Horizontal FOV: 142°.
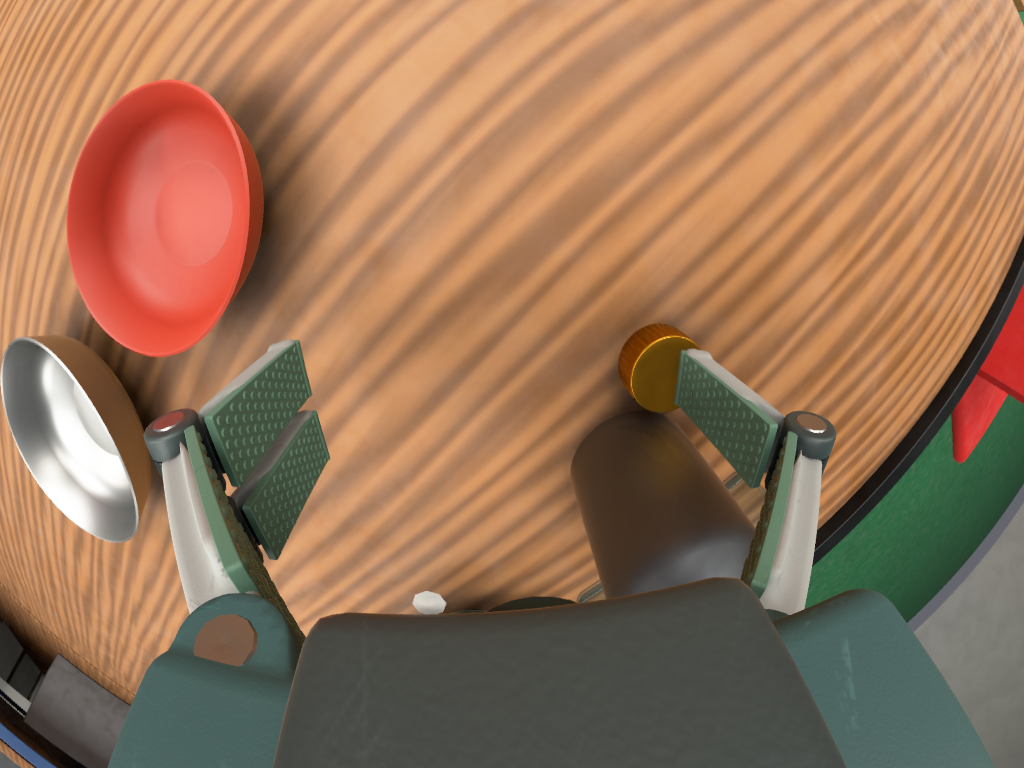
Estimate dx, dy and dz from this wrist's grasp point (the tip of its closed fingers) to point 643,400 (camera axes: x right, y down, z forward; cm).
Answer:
(7.8, 0.7, 4.1)

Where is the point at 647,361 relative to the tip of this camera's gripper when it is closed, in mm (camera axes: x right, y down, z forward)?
(77, -14, 31)

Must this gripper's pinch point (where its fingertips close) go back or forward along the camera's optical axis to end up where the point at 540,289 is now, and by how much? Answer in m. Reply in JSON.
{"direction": "forward", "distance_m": 0.034}

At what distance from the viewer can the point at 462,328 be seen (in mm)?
216

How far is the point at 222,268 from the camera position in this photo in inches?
7.01

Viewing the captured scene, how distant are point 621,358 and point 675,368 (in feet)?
0.103

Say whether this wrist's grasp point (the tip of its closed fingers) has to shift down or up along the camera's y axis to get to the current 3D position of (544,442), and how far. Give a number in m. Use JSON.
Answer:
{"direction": "down", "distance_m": 0.033}

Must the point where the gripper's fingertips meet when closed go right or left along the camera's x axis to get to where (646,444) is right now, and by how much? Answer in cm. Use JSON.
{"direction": "right", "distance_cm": 7.7}

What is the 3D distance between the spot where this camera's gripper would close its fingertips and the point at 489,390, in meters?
0.057

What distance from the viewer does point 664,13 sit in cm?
14.6

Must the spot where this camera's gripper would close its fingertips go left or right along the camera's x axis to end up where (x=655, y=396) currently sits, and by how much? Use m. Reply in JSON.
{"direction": "right", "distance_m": 0.085}

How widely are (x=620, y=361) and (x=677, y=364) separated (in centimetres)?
3.2

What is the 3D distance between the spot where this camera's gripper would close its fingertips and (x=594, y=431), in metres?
0.088

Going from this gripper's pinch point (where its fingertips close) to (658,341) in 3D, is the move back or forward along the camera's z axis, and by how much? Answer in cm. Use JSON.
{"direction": "forward", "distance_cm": 2.7}

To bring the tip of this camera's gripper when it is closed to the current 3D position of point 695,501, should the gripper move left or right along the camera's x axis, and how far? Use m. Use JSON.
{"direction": "right", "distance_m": 0.086}

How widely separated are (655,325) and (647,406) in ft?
0.147

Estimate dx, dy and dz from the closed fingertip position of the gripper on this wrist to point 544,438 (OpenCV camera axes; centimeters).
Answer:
(2.6, 3.0, 7.2)

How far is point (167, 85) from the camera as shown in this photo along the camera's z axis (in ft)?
0.336

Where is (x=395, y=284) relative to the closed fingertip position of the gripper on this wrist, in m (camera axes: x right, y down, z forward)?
(-0.053, -0.054, 0.027)

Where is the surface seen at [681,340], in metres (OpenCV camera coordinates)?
(0.089, -0.023, 0.203)
